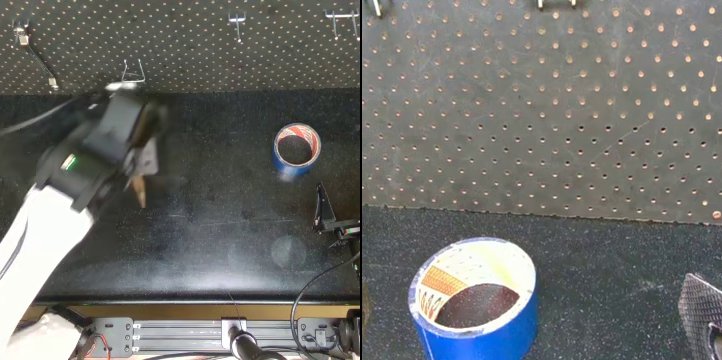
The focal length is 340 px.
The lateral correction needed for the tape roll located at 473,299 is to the left.
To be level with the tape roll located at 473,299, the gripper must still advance 5 inches.
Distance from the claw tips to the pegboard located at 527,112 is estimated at 10 inches.
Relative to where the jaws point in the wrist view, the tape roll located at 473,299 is 6 inches down.
